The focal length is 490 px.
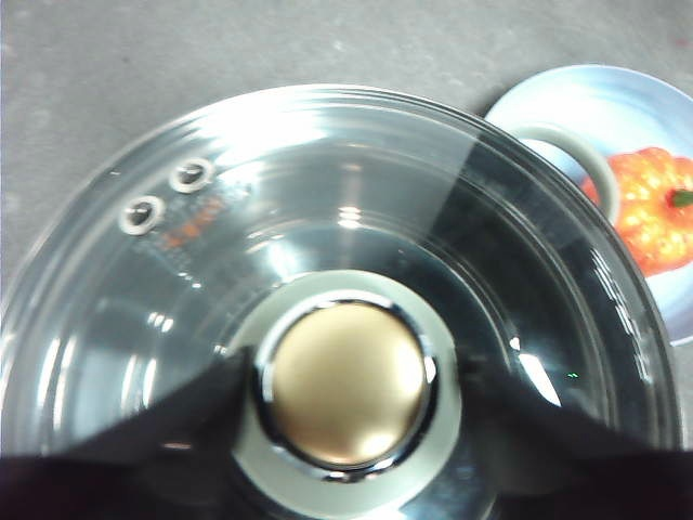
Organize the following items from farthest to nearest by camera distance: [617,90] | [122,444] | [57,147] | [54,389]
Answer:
1. [617,90]
2. [57,147]
3. [54,389]
4. [122,444]

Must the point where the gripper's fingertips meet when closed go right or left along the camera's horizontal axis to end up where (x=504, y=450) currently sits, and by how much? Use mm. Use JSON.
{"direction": "right", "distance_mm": 32}

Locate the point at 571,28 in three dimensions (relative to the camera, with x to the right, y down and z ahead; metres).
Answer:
(0.172, -0.185, 0.394)

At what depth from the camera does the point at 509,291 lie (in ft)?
0.700

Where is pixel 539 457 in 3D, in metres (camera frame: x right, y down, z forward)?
(0.033, 0.036, 0.089)

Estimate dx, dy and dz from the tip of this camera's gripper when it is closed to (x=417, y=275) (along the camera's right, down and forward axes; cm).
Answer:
(2.9, -2.0, 9.3)

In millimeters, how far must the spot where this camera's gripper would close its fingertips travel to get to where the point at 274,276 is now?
105

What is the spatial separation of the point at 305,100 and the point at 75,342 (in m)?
0.135

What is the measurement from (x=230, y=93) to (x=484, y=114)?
18.9cm

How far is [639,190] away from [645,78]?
0.117m

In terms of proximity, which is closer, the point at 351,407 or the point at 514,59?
the point at 351,407

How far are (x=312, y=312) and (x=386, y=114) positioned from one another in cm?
11.8

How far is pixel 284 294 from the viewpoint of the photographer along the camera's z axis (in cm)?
13.3

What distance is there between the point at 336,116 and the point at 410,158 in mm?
36

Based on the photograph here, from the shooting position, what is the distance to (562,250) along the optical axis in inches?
7.83

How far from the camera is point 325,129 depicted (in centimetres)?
20.6

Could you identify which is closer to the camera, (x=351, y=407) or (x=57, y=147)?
(x=351, y=407)

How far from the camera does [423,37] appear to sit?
15.19 inches

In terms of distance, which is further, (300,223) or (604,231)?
(300,223)

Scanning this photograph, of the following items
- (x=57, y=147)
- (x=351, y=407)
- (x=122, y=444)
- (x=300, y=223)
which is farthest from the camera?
(x=57, y=147)

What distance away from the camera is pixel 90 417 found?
19.4 cm

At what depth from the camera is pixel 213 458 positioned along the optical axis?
0.348 feet

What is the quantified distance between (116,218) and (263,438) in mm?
121

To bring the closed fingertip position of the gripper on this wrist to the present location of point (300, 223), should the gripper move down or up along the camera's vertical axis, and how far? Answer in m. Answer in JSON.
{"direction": "up", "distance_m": 0.044}

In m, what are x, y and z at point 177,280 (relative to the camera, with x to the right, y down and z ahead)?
(-0.078, 0.009, 0.218)

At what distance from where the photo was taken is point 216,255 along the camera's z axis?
221 mm

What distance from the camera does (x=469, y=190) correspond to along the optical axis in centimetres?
21.2
